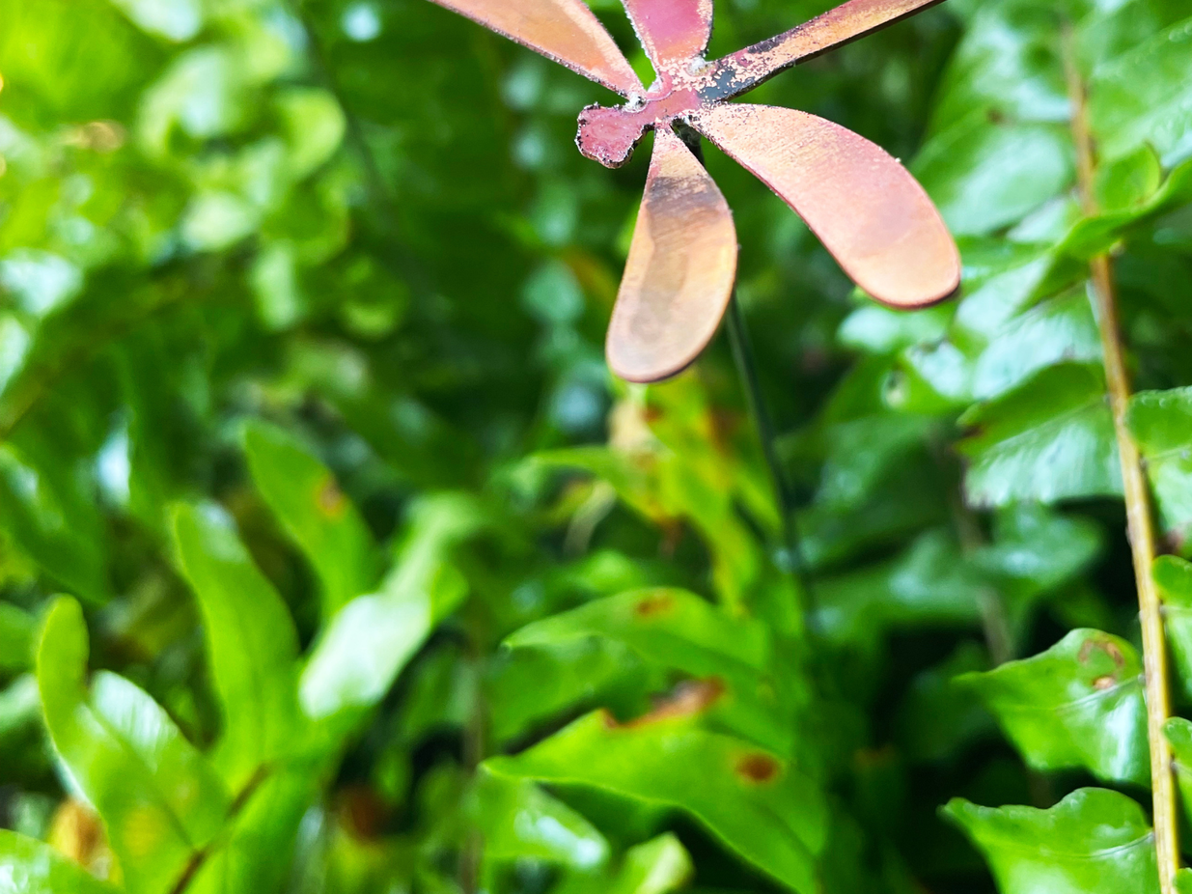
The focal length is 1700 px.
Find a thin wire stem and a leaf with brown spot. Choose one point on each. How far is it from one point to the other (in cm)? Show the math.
Thin wire stem: at (768, 451), depth ≈ 23.6 cm
Leaf with brown spot: at (696, 787), depth ≈ 23.9 cm
Offset in the image plane ≈ 4.9 cm
Depth offset = 23.9 - 23.6 = 0.3 cm
Distance = √(offset in the image plane² + depth offset²) = √(4.9² + 0.3²) = 4.9 cm
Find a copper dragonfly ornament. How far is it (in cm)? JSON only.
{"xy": [705, 93], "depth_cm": 19.8}
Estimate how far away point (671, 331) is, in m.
0.174
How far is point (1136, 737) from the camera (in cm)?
22.7
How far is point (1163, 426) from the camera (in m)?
0.234
